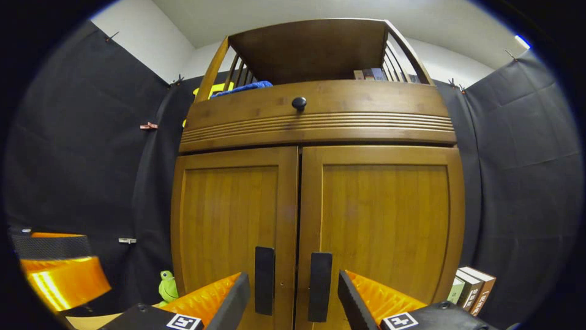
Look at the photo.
**I want to know how far the spot at (260, 259) is from the spot at (306, 272). Give it in metres. Reply in plain English.**
Around 0.079m.

**I want to know how far the spot at (435, 237) is from the spot at (416, 188). Give it in metres. Reply in plain English.**
Around 0.097m.

**I want to know how far the spot at (310, 237) is from the spot at (160, 212). Give it in metres. Reply in plain English.**
Around 0.890m.

**What's the depth to the spot at (306, 272)? Give it in metres. Reply in plain English.**
The depth is 0.265m.

